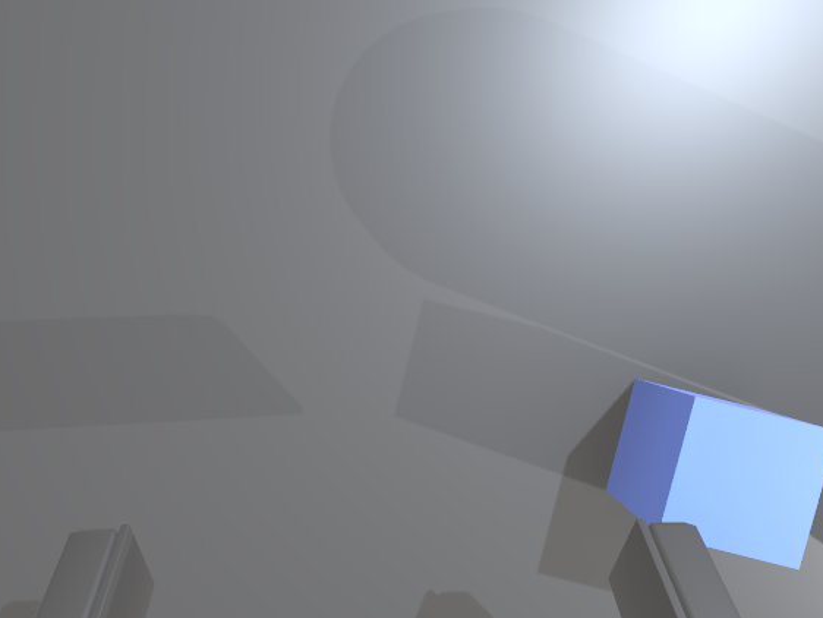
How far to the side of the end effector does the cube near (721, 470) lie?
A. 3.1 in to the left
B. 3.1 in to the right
B. 3.1 in to the right

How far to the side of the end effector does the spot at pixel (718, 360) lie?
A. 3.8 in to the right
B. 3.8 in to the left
A. 3.8 in to the right

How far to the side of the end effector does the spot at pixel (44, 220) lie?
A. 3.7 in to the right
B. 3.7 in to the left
B. 3.7 in to the left

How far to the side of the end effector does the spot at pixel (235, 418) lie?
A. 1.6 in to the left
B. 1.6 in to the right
A. 1.6 in to the left

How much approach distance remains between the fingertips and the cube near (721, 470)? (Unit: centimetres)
1.9 cm.

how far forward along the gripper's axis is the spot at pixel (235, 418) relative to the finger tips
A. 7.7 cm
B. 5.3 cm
B. 5.3 cm

